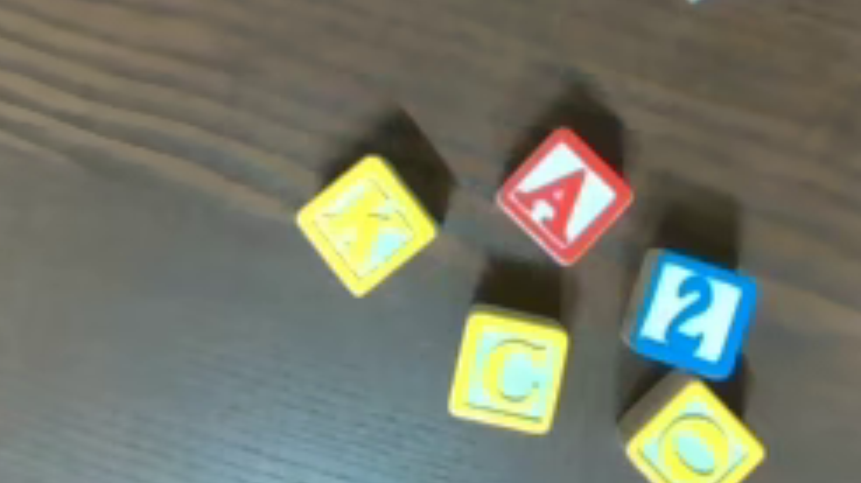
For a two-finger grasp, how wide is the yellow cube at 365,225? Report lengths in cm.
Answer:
About 3.0 cm.
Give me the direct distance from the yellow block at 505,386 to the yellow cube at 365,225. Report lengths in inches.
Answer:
About 2.4 in.
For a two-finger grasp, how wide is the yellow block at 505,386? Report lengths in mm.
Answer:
About 29 mm.
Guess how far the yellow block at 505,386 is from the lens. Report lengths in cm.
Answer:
About 32.4 cm.
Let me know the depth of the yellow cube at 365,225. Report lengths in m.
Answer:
About 0.327 m.
